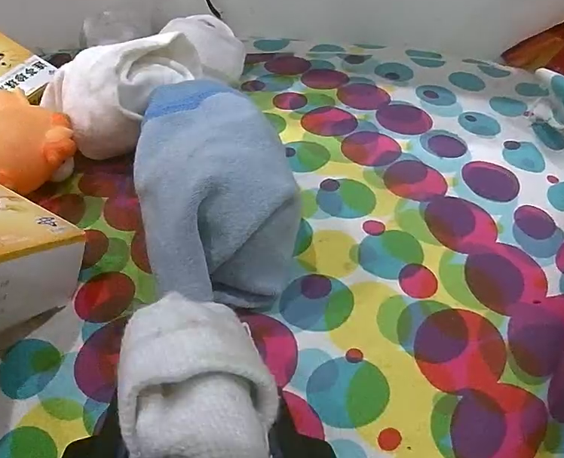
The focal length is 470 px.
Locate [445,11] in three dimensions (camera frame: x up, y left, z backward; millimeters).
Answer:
(150, -119, -279)

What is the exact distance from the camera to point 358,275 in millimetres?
161

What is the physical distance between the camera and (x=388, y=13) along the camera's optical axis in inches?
11.37

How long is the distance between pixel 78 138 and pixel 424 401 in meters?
0.175

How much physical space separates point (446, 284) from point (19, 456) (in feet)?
0.511

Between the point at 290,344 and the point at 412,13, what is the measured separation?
25.2cm

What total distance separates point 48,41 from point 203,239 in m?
0.311

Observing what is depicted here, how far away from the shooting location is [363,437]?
0.392ft

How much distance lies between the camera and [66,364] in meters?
0.136

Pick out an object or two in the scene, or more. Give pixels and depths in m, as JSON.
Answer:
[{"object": "rolled white sock", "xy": [199, 436], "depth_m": 0.076}, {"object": "orange squeaky toy", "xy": [10, 142], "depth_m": 0.174}]

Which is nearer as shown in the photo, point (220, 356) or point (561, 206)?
point (220, 356)

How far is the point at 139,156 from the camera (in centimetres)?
15.5

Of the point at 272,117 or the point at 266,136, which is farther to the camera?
the point at 272,117

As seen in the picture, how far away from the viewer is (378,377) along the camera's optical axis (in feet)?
0.436

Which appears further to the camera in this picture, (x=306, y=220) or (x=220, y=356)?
(x=306, y=220)

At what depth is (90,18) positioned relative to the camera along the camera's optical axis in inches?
11.36

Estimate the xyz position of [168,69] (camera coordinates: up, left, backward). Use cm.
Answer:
(7.4, 5.0, -19.8)

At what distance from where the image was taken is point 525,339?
0.139m
